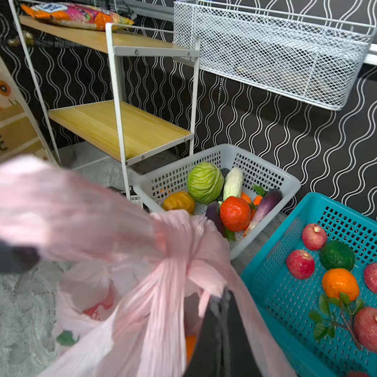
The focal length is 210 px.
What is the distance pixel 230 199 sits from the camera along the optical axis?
18.46 inches

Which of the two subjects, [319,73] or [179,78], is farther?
[179,78]

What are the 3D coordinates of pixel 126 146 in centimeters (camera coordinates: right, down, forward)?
(-12.1, -7.9, 44.6)

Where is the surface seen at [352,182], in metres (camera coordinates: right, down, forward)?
(0.400, -0.014, 0.456)

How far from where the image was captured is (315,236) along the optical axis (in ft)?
1.468

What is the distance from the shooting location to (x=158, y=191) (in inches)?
19.84

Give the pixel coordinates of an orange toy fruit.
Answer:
[191, 346]

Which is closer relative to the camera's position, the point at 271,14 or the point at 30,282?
the point at 30,282

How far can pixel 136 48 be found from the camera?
1.101 feet

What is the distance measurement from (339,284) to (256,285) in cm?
16.7

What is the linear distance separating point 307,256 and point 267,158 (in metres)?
0.283

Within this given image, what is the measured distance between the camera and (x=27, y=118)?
517 mm

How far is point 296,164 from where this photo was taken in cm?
53.2

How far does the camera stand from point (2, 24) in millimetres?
584

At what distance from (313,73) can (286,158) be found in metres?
0.252

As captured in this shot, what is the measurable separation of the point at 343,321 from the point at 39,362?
47.2 cm

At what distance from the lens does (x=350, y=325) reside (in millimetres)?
332

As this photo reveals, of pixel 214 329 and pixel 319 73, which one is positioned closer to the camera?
pixel 214 329
